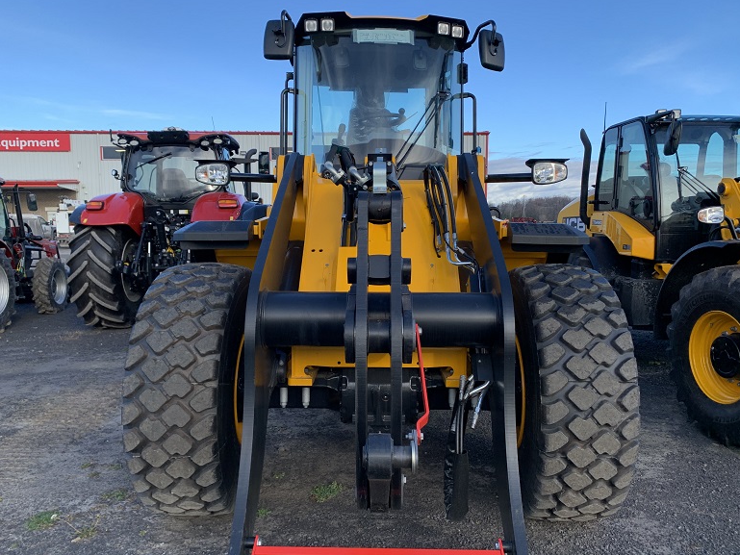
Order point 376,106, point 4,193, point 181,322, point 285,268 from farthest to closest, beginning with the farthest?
point 4,193 > point 376,106 > point 285,268 > point 181,322

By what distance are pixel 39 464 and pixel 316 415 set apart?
1.85 meters

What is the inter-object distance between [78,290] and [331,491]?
19.0ft

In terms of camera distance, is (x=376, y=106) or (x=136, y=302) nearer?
(x=376, y=106)

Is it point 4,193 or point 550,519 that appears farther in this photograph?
point 4,193

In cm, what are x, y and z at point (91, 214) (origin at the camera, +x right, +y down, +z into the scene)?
(-364, -82, 776)

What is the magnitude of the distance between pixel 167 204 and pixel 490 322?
24.0 feet

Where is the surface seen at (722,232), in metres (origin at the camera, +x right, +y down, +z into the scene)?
(3.29, -0.42, 5.57)

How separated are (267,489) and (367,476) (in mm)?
1242

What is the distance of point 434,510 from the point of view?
301 cm

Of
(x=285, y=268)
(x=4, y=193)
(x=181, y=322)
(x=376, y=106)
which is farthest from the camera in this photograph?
(x=4, y=193)

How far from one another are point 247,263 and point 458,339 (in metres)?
1.77

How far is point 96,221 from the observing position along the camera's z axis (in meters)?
7.67

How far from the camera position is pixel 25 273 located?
31.8 feet

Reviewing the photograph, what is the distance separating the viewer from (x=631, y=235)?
6.17 m

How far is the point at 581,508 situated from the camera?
8.59ft

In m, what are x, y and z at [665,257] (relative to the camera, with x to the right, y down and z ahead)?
(3.01, -0.21, 6.07)

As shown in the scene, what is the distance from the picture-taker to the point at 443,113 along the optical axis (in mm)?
3894

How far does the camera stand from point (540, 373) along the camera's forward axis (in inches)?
100

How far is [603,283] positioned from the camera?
2.80 metres

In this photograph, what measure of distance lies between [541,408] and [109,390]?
4.16 metres

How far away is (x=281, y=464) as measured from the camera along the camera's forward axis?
3.62 meters

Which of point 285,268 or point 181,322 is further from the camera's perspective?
point 285,268
